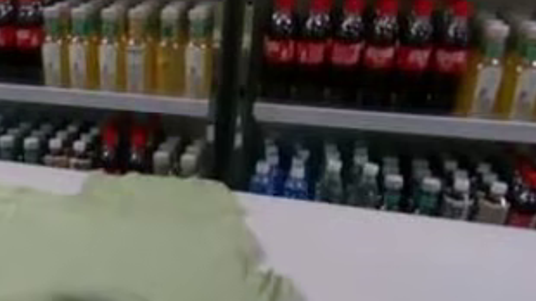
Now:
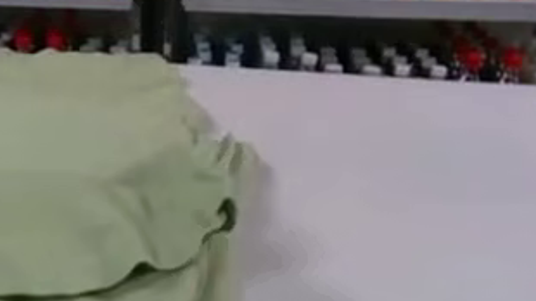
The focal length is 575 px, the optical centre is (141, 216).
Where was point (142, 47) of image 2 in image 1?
[215, 150]
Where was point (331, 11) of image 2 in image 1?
[392, 127]
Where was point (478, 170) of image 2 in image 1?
out of view
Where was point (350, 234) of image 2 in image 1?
out of view
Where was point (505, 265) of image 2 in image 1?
out of view
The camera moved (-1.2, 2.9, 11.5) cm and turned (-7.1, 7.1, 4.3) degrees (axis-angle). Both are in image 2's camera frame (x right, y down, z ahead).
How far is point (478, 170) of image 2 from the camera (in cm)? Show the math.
In image 1: out of view, so can't triangulate
Depth by eye: about 37.9 cm
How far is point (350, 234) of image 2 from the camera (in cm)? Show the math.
In image 1: out of view, so can't triangulate
Depth by eye: about 31.7 cm
